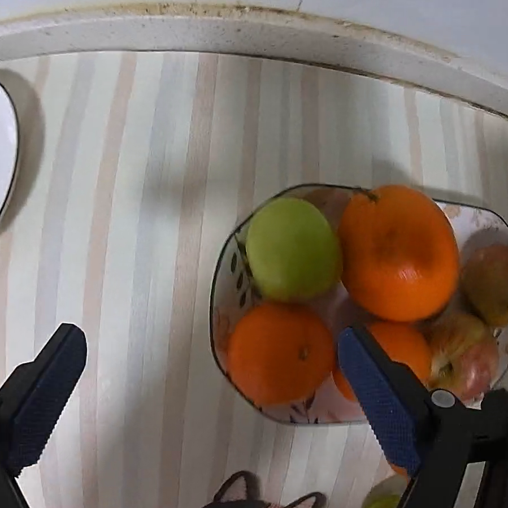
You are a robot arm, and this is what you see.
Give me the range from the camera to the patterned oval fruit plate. 21.5 centimetres.
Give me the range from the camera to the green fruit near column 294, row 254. 16.8 centimetres.
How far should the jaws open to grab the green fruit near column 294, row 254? 4.8 centimetres.
